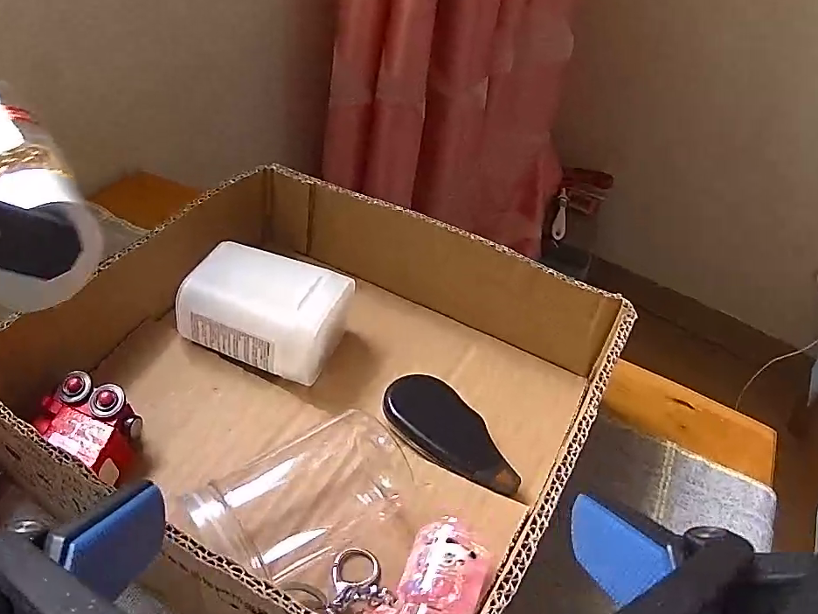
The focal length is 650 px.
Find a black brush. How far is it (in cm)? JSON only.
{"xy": [446, 432], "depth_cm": 32.0}
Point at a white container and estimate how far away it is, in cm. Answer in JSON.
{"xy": [266, 310], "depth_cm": 33.1}
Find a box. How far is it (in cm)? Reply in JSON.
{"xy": [480, 345], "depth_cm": 39.3}
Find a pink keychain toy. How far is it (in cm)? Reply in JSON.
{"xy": [437, 581], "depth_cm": 24.8}
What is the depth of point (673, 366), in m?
1.231
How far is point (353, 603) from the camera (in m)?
0.247
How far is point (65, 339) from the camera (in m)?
0.311
